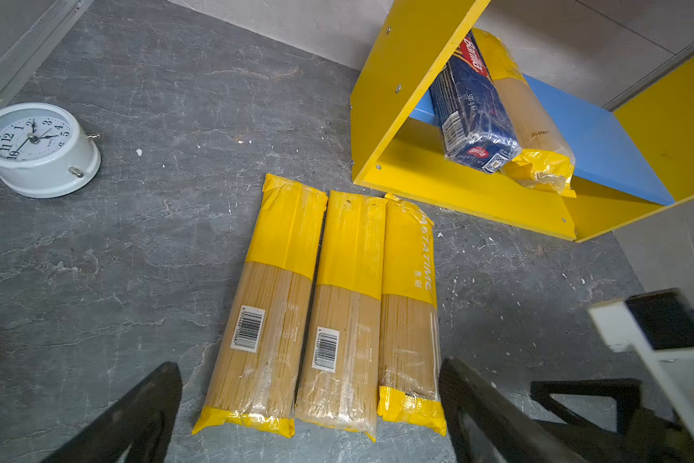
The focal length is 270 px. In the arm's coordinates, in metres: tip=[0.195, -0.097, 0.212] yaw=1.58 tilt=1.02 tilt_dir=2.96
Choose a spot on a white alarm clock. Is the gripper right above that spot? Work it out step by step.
White alarm clock: at (31, 140)
Where the gripper would land: (250, 389)
Offset right in the picture ≈ -0.239 m
Offset up in the picture ≈ 0.203 m
Picture right, in the arm's axes = (cos(yaw), sin(yaw)) = (cos(1.58), sin(1.58)) = (-0.009, 1.000)
Picture up, in the arm's axes = (-sin(yaw), cos(yaw)) = (-1.000, -0.009)
Move = offset right × picture right + offset up × picture up = -0.239 × (-0.009, 1.000) + 0.203 × (-1.000, -0.009) = (-0.201, -0.241) m
Target = tip + move = (0.195, -0.097) + (-0.201, -0.241) = (-0.006, -0.338) m
Distance to move = √((-0.201)² + (-0.241)²) = 0.314 m
Lined up (within 0.02 m)? 0.314 ≥ 0.02, so no
